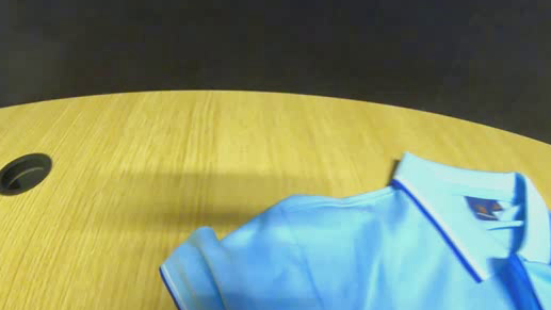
Question: I'd like the distance from the camera to the spot at pixel (71, 48).
Answer: I'd say 28.0 centimetres.

Question: Give me the range from the camera to the spot at pixel (154, 150).
Answer: Depth: 26.1 centimetres.

Question: What's the distance from my viewpoint to the spot at pixel (490, 202)?
Answer: Somewhere near 26.3 centimetres.

Question: What distance separates the spot at pixel (155, 65) from the spot at pixel (154, 150)?
Answer: About 11.3 centimetres.

Question: Nearer to camera: the spot at pixel (458, 261), or the spot at pixel (155, 65)?
Answer: That would be the spot at pixel (458, 261).

Question: Let me know whether the spot at pixel (221, 114) is farther from the camera than 70 centimetres. Reply YES or NO.
Answer: NO

